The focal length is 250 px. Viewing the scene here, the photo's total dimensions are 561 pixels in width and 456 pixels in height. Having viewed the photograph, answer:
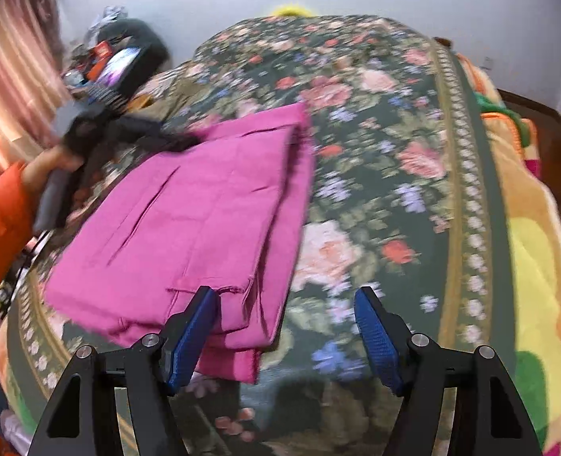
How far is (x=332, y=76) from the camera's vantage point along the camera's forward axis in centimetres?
28.2

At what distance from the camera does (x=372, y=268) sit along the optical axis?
0.466ft

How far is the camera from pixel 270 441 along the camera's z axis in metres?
0.080

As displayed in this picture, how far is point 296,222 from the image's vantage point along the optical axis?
0.543 ft

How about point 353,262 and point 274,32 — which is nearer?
point 353,262

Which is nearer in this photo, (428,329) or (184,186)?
(428,329)

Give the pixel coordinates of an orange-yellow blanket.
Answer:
[531,245]

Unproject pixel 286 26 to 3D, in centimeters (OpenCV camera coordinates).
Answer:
(1.3, -57.7, 53.1)

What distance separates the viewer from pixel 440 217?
0.516ft

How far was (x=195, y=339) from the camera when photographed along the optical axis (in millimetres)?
83

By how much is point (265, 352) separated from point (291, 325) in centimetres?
2.1

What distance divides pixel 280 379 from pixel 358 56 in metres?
0.401

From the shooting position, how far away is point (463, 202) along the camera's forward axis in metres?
0.163

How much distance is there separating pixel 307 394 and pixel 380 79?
35.4 cm

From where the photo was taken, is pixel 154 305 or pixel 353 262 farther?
pixel 353 262

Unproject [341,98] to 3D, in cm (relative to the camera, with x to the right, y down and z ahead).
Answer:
(7.5, -16.0, 26.7)

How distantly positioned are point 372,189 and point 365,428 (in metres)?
0.161

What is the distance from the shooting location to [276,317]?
12.4 cm

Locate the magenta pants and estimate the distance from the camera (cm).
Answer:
(197, 221), 15.8 cm

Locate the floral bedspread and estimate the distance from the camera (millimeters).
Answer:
(372,165), 199 millimeters
